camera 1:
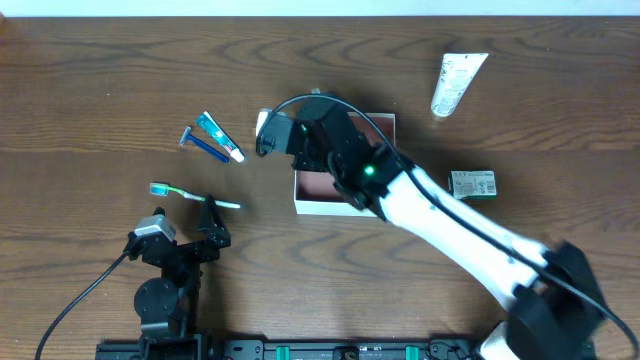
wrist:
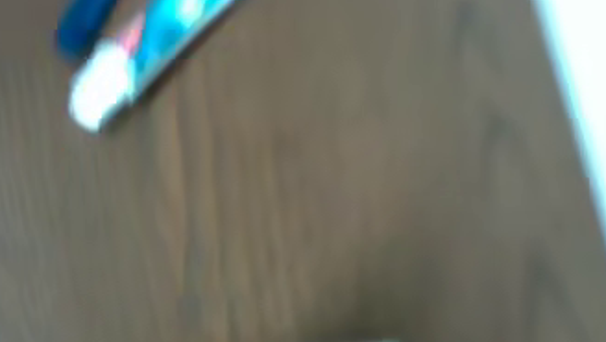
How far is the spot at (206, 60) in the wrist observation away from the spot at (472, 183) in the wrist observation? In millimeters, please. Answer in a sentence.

The spot at (206, 60) in the wrist observation and the spot at (472, 183) in the wrist observation sit about 189 mm from each other.

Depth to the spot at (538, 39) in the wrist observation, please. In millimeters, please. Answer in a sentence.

The depth at the spot at (538, 39) in the wrist observation is 478 mm.

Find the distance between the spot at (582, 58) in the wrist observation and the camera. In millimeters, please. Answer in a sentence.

The spot at (582, 58) in the wrist observation sits 465 mm from the camera.

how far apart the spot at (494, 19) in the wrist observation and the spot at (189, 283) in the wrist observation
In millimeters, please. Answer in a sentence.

A string stretched from the spot at (494, 19) in the wrist observation to the spot at (189, 283) in the wrist observation would measure 310 mm.

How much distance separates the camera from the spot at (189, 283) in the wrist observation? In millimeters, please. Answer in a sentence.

The spot at (189, 283) in the wrist observation appears at a camera distance of 293 mm.

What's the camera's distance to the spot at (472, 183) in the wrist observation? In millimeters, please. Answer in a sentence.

From the lens, the spot at (472, 183) in the wrist observation is about 398 mm away.

